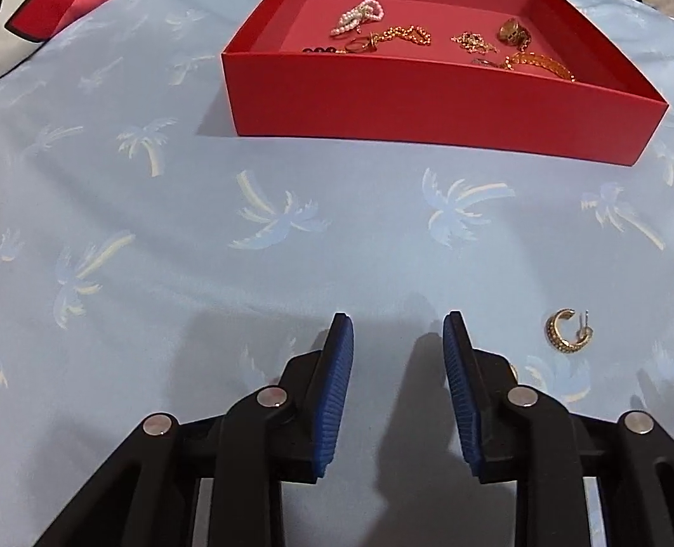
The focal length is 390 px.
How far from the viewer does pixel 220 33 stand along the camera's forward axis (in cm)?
26.8

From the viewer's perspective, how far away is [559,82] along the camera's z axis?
0.145 m

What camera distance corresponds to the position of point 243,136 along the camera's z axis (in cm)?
19.4

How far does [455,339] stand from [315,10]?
12.49 inches

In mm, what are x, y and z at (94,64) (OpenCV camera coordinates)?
(-225, -170, 261)

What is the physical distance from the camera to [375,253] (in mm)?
152

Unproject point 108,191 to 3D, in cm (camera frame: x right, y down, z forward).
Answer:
(-12.0, -3.7, 17.4)

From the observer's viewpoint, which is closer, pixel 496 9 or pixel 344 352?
pixel 344 352

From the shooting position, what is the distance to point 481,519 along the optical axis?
0.096 metres

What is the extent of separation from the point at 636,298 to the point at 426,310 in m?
0.097

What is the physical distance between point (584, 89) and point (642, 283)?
0.099m

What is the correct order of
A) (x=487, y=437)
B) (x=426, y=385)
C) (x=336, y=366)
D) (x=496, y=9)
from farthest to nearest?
(x=496, y=9)
(x=426, y=385)
(x=336, y=366)
(x=487, y=437)

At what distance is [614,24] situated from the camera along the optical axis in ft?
0.932

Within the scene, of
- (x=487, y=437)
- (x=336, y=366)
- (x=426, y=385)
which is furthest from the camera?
(x=426, y=385)

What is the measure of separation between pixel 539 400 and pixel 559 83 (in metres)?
0.150

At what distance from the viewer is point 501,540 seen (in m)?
0.092

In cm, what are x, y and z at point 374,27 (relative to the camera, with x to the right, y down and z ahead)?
(2.5, -19.8, 27.0)

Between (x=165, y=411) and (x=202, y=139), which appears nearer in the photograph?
(x=165, y=411)

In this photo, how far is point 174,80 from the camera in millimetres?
232

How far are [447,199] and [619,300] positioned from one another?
0.298ft

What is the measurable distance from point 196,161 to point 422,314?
0.133 meters

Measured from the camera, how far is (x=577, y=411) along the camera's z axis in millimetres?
112
